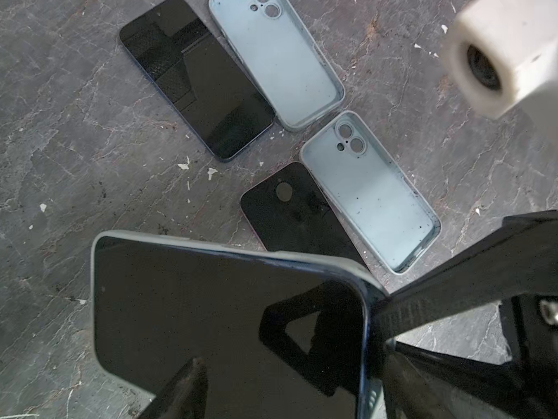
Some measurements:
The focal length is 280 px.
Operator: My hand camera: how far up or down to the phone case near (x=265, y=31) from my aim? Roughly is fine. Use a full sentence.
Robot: Viewed through the wrist-mounted camera, the phone case near (x=265, y=31) is displaced vertically from the gripper's boresight by 0.12 m up.
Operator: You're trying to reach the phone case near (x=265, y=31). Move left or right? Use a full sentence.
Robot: With the gripper as reference, the phone case near (x=265, y=31) sits to the left.
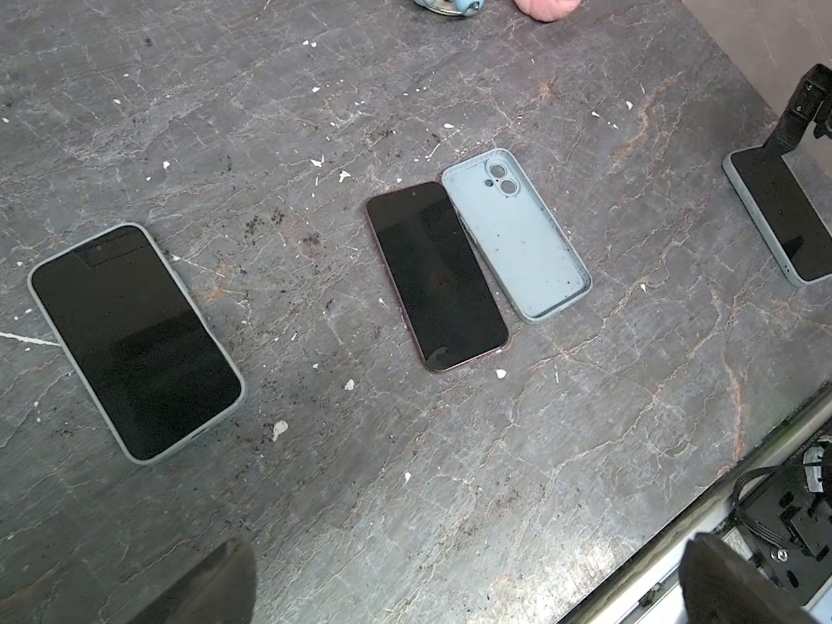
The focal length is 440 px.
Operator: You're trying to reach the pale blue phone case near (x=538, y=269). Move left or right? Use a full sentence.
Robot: With the gripper as reference, the pale blue phone case sits to the right.
